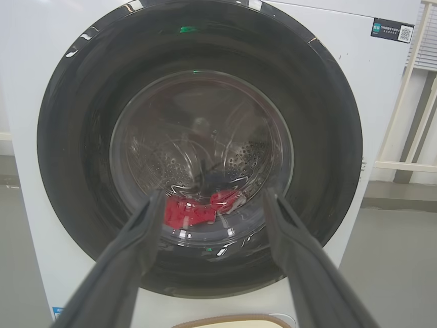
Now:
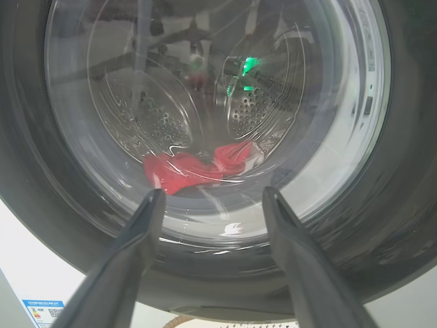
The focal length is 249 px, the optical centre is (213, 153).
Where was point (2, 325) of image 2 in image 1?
out of view
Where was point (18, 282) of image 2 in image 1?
[49, 289]
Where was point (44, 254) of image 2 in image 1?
[75, 267]
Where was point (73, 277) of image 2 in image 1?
hidden
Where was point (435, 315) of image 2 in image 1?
out of view
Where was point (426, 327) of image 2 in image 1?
out of view
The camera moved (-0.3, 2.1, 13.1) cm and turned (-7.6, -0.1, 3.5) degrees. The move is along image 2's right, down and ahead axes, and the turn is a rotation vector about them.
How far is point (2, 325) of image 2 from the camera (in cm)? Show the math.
Match in image 1: out of view, so can't triangulate
Estimated depth ≈ 45.6 cm
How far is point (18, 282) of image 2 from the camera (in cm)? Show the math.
Match in image 1: (49, 289)
Lens distortion: too large to triangulate
Estimated depth ≈ 35.9 cm
